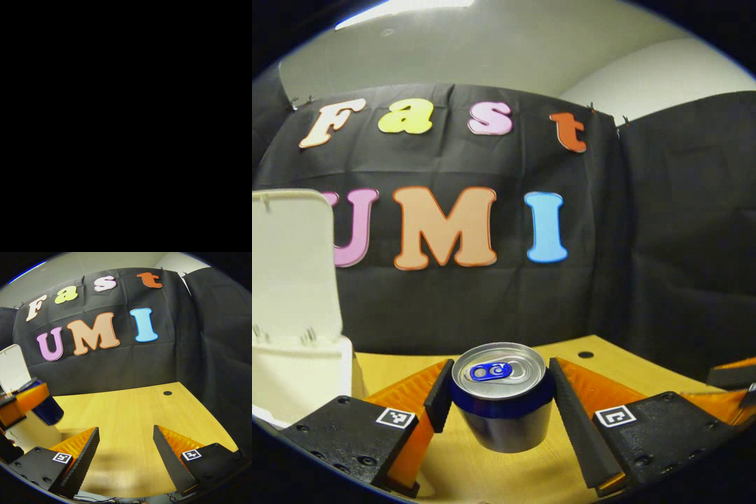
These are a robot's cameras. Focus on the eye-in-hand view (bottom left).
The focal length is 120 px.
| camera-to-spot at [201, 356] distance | 73.3 cm |
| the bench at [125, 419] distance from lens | 47.1 cm |
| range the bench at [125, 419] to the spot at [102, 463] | 24.6 cm |
